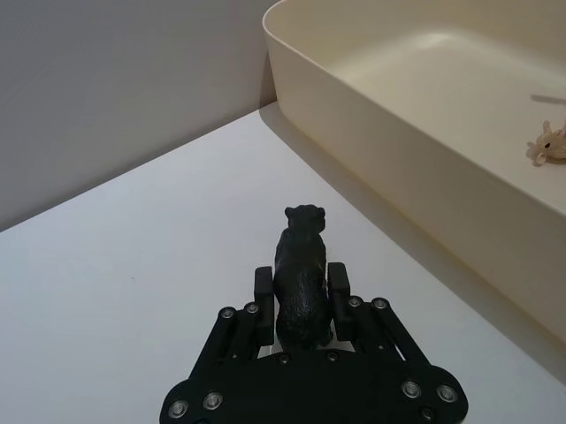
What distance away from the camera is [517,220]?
0.15 m

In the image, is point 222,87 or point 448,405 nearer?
point 448,405

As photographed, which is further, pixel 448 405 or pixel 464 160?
pixel 464 160

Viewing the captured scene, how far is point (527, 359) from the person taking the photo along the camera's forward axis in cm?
18.5

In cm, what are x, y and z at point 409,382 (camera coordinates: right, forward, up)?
(3.9, 10.7, -5.2)

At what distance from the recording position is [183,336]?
0.20m

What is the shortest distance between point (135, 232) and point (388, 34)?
291mm

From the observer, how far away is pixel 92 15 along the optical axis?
0.688 ft

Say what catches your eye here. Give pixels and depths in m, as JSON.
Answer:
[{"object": "black toy animal", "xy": [300, 274], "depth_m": 0.161}]

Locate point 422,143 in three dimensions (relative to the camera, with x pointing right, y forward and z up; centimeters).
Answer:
(7.3, 18.1, 3.7)

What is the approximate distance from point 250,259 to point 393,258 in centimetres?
9.4

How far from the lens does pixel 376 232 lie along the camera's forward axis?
0.24 m

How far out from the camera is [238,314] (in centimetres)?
14.9

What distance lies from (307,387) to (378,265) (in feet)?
0.43

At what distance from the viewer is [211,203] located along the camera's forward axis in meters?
0.26

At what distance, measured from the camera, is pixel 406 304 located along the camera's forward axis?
206 millimetres

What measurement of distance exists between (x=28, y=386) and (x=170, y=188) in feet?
0.50

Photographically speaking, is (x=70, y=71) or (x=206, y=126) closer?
(x=70, y=71)
